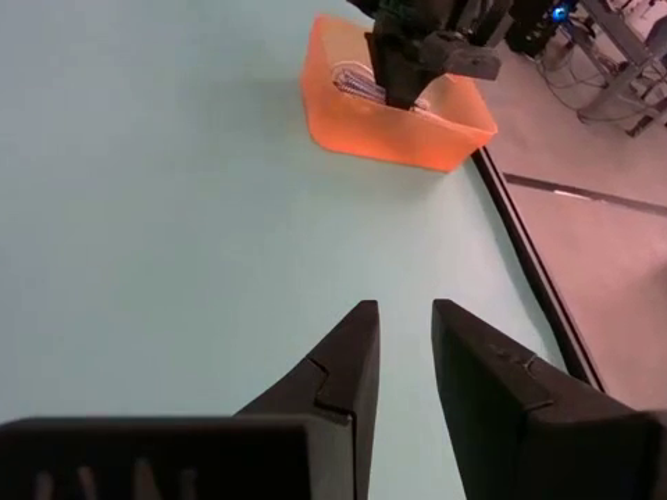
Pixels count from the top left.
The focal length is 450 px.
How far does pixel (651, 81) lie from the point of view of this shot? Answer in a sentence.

By my estimate, pixel (651, 81) is 2.90 meters from the camera.

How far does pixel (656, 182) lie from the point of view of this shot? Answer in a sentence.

By my estimate, pixel (656, 182) is 2.75 meters from the camera.

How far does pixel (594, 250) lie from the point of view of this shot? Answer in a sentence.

By my estimate, pixel (594, 250) is 2.05 meters from the camera.

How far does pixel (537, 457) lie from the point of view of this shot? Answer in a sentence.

By my estimate, pixel (537, 457) is 0.05 meters from the camera.

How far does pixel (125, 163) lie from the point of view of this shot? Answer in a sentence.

By my estimate, pixel (125, 163) is 0.34 meters from the camera.

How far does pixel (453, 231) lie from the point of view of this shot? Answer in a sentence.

By my estimate, pixel (453, 231) is 0.43 meters from the camera.

